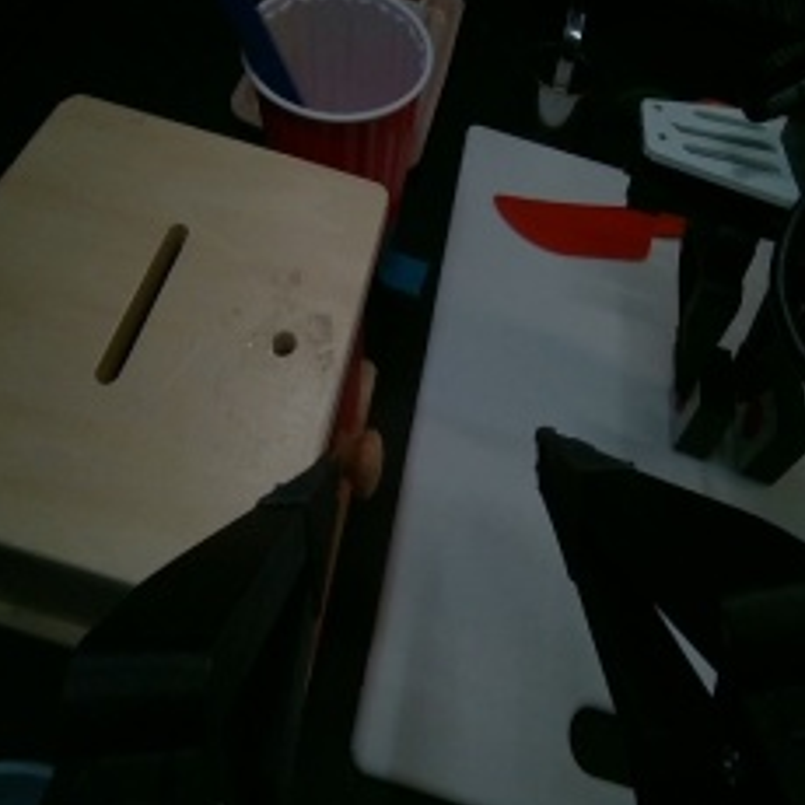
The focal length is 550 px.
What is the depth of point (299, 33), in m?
0.304
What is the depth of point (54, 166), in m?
0.210
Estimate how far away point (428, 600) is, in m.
0.267
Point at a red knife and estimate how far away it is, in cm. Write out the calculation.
Location: (593, 225)
Opposite edges: (584, 258), (588, 205)
Size in pixels = sqrt((588 - 584)**2 + (258 - 205)**2) = 53 px
Physical size ~ 3.8 cm
Depth = focal length * physical size / size in pixels = 550 * 3.8 / 53 = 39.4 cm
